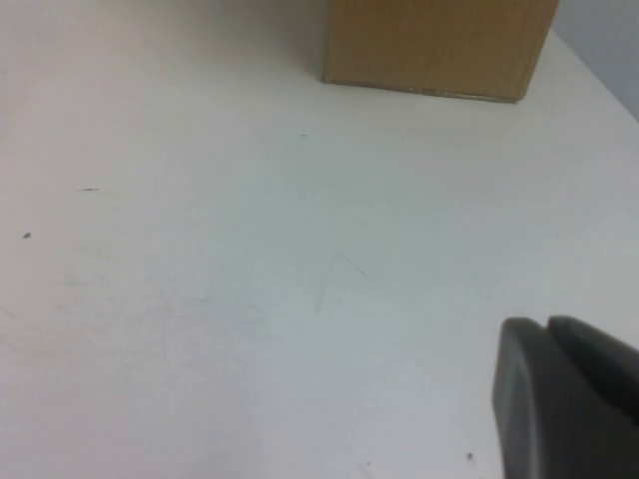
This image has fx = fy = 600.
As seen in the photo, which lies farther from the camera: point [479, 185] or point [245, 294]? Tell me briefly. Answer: point [479, 185]
